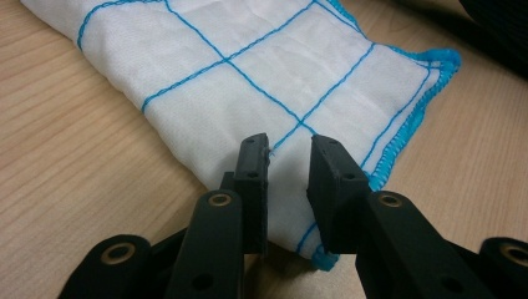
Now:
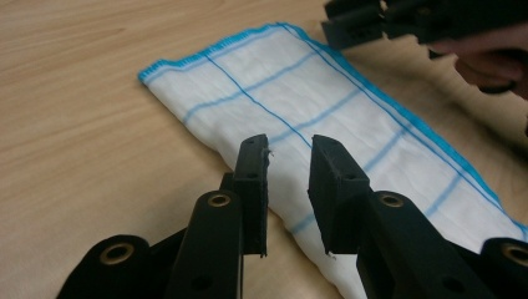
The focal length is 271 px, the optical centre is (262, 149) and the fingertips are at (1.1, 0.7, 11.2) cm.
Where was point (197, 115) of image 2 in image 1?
out of view
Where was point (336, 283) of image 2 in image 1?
[125, 90]
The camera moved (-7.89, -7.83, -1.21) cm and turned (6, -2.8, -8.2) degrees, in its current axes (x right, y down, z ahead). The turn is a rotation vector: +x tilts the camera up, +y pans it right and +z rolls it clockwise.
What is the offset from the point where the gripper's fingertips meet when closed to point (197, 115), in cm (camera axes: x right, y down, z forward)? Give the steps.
Match in image 1: out of view, so can't triangulate
Estimated depth ~ 16.4 cm
Right of the camera = (x - centre x) * depth / focal length = (197 - 262) * 16.4 / 271 = -3.9 cm
Down from the camera = (y - centre y) * depth / focal length = (115 - 149) * 16.4 / 271 = -2.1 cm
Offset = (right, down, depth) - fingertips = (-3.9, -2.1, 16.4) - (1.1, 0.7, 11.2) = (-5.0, -2.8, 5.2) cm
Would closing now pinch that exact spot? no
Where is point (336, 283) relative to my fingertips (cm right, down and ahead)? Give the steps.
Match in image 1: (125, 90)
Lens distortion: small
Without the rotation = (125, 90) rotated by (-6, 2.8, 8.2) degrees = (151, 103)
Parallax in x = 151 - 336 = -185 px
Pixels from centre = 151 - 262 = -111 px
Depth = (focal length * move right - pixels from centre * move ahead) / parallax = (271 * (-7.89) - (-111) * (-1.21)) / (-185) = (-2138.19 - 134.31) / (-185) = -2272.5 / (-185) = 12.3 cm
Right of the camera = (x - centre x) * depth / focal length = (336 - 262) * 12.3 / 271 = 3.4 cm
Down from the camera = (y - centre y) * depth / focal length = (283 - 149) * 12.3 / 271 = 6.1 cm
Offset = (right, down, depth) - fingertips = (3.4, 6.1, 12.3) - (1.1, 0.7, 11.2) = (2.3, 5.4, 1.1) cm
Would closing now pinch that exact spot? no
